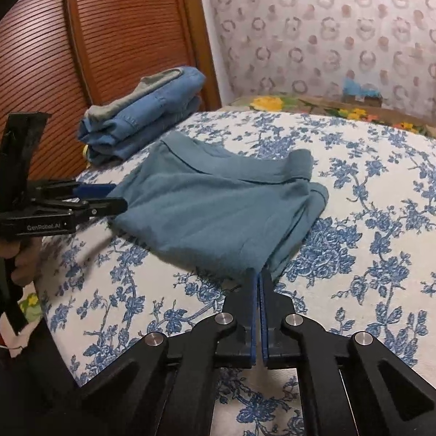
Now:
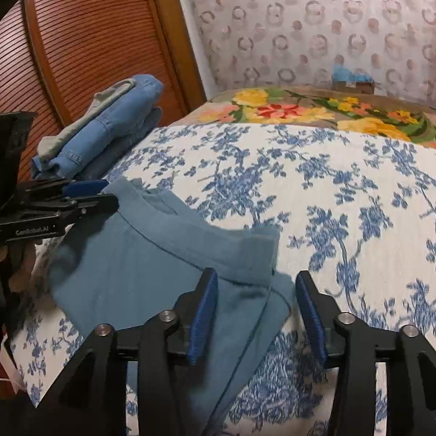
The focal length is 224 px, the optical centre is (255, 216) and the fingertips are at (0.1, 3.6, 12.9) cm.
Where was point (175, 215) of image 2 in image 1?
[230, 157]
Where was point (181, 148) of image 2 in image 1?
[225, 125]
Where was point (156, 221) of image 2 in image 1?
[212, 161]
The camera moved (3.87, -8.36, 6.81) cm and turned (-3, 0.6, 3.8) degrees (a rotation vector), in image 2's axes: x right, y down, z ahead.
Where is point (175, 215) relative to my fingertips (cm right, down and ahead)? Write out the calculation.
Same point in image 1: (230, 157)
Lens distortion: small
Corrected for the turn = (230, 157) rotated by (3, -0.6, -3.8) degrees = (223, 146)
Shift in y = 146 - 215 = -69 px
Pixels from centre = 146 - 216 = -70 px
Depth = (focal length · move down - pixels from centre · move ahead) / shift = (224 · (-8.36) - (-70) · 6.81) / (-69) = (-1872.64 - (-476.7)) / (-69) = -1395.94 / (-69) = 20.2 cm
Right of the camera ≈ -7.6 cm
Down from the camera ≈ -0.1 cm
Offset = (right, down, depth) - fingertips = (-7.6, -0.1, 20.2) - (0.1, 3.6, 12.9) = (-7.7, -3.7, 7.3) cm
Between the fingers? no
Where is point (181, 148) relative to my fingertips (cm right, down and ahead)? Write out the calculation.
Same point in image 1: (225, 125)
Lens distortion: too large to triangulate
Estimated depth ≈ 30.8 cm
Right of the camera ≈ -10.9 cm
Down from the camera ≈ -10.1 cm
Offset = (right, down, depth) - fingertips = (-10.9, -10.1, 30.8) - (0.1, 3.6, 12.9) = (-11.0, -13.7, 17.9) cm
Between the fingers? no
